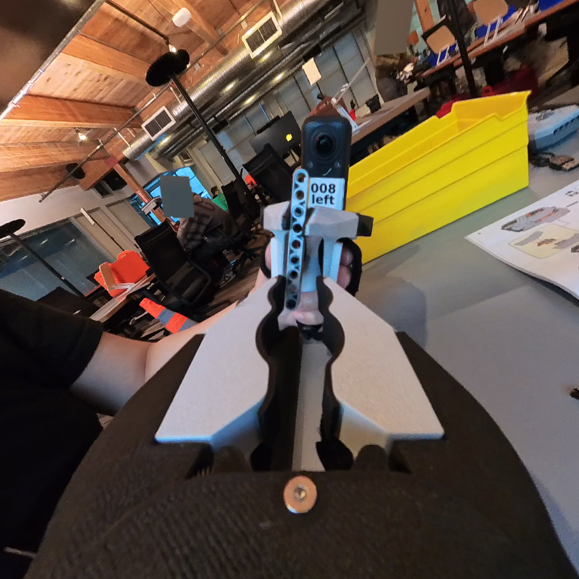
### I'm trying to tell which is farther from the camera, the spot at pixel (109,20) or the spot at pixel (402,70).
The spot at pixel (402,70)

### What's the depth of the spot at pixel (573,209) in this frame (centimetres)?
25 cm

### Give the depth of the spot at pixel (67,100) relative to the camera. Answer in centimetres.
465 cm

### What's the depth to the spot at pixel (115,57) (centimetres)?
424 cm

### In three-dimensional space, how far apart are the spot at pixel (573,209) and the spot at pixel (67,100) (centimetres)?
640 cm

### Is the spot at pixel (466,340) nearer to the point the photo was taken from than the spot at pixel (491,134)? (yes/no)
Yes

